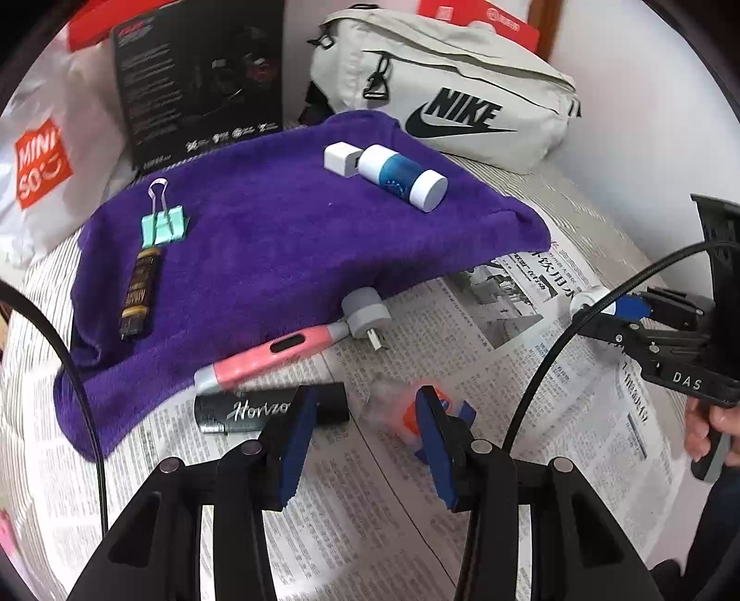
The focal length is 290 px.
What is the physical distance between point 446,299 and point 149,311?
0.665 feet

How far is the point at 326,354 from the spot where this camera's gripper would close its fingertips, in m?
0.037

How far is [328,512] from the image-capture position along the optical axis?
11.0 cm

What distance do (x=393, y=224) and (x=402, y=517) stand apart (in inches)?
7.81

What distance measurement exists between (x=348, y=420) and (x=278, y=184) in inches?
8.49

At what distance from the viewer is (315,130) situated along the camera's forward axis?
0.251m

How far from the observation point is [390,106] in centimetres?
26.3

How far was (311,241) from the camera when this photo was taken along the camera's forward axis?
0.195m

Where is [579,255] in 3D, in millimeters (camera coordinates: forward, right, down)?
(231, 225, -69)

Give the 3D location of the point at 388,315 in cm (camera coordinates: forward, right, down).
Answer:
(15.1, 1.2, -0.3)

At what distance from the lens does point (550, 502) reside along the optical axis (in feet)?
0.173

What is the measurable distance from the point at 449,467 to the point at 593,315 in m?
0.151

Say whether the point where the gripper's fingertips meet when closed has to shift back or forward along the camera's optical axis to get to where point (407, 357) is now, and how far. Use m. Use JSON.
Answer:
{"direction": "forward", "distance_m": 0.030}

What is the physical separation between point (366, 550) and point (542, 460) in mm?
108

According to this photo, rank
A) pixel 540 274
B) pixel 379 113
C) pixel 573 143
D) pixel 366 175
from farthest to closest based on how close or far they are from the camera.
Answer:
1. pixel 573 143
2. pixel 379 113
3. pixel 366 175
4. pixel 540 274

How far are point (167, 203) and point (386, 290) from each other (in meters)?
0.224

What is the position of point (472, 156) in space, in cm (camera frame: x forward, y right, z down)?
(31.4, 14.3, -22.0)

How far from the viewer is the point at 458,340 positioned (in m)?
0.170

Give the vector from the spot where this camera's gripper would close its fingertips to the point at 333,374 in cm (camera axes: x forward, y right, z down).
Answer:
(2.0, -1.7, -0.6)

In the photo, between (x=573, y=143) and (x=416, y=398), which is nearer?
(x=416, y=398)

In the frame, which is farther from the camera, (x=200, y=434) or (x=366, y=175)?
(x=366, y=175)

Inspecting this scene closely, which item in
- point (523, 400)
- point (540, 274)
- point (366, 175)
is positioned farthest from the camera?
point (366, 175)

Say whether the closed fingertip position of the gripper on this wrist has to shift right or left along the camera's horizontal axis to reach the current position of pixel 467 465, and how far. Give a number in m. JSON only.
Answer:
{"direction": "right", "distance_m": 0.030}

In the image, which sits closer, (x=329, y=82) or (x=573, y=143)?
(x=329, y=82)

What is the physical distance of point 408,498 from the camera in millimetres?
116

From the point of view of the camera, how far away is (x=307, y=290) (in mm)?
134

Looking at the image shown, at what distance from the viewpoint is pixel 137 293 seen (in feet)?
0.480
